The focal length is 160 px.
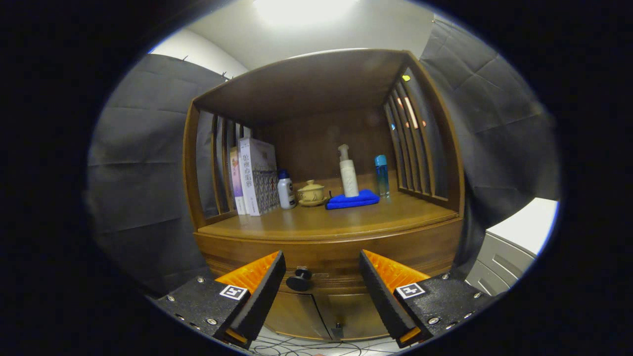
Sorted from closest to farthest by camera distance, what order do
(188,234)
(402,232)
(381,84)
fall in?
(402,232) < (381,84) < (188,234)

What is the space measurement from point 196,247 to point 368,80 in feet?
3.760

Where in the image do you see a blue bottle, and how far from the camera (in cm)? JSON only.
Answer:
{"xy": [381, 175], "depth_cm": 46.2}

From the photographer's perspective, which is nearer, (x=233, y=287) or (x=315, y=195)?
(x=233, y=287)

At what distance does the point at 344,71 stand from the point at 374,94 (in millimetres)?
169

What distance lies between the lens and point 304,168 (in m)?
0.590

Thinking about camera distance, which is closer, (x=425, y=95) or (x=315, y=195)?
(x=425, y=95)

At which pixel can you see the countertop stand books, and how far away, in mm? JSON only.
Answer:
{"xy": [254, 177], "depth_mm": 418}

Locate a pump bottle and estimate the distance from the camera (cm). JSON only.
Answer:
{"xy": [348, 173], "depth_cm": 48.7}

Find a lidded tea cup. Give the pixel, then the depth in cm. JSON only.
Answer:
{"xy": [311, 193], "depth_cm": 46.6}

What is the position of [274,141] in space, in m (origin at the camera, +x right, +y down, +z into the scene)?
(-0.185, -0.194, 0.599)

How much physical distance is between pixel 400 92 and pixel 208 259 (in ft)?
2.171

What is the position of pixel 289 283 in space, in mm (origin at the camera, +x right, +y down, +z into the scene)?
(-48, 172, 198)

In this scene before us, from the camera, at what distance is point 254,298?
0.062 meters

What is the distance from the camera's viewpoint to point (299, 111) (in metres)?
0.505

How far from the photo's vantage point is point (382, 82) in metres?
0.333

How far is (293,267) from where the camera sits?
0.231 m

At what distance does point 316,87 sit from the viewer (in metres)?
0.361

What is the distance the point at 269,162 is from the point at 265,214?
20.2 cm

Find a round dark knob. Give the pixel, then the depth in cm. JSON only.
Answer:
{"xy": [299, 280], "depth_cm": 19.5}

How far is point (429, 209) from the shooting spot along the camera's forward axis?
0.824ft

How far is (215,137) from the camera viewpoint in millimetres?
382

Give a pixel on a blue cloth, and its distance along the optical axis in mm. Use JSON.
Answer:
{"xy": [352, 200], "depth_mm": 405}
